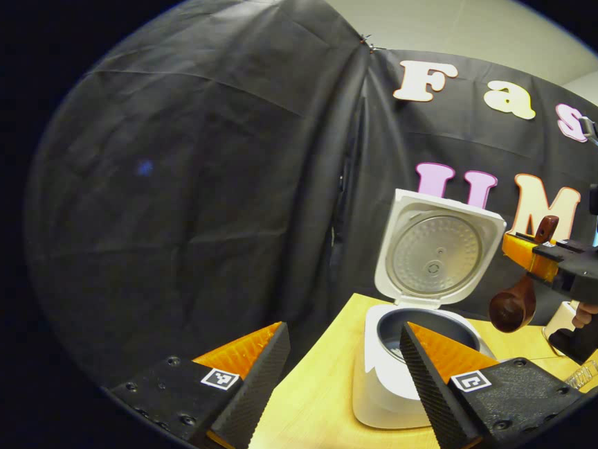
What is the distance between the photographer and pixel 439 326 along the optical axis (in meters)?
0.326

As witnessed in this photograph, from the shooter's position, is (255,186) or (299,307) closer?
(255,186)

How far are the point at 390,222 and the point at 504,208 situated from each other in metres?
0.559

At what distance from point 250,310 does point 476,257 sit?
556 mm

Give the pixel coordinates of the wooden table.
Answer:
(320, 407)

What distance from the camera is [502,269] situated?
523mm

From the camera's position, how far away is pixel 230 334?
19.56 inches

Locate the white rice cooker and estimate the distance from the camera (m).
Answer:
(390, 386), 0.149 m

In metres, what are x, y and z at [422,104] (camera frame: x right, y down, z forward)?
(0.464, -0.568, 0.668)

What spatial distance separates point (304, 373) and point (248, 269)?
303 mm

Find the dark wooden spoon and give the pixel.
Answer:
(513,310)

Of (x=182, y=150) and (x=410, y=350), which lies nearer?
(x=410, y=350)

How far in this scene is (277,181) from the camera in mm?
560

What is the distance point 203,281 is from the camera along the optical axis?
434mm

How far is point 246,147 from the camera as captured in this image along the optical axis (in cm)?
45.3

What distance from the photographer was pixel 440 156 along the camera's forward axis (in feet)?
2.130

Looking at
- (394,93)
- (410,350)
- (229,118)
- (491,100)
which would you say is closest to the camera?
(410,350)

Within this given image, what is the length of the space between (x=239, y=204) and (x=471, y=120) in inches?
33.49

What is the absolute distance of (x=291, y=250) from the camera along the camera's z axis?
708 millimetres

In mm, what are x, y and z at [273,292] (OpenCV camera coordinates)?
(-83, 230, 643)
